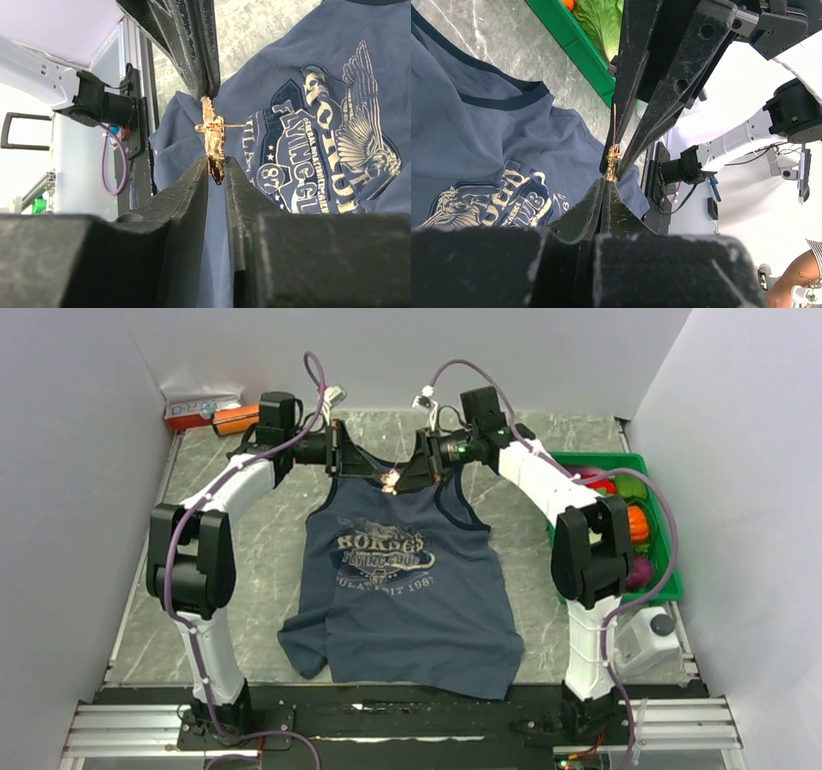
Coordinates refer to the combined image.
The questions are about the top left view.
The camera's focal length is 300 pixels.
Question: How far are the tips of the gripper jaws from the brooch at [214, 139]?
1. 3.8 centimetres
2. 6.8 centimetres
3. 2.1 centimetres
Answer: 3

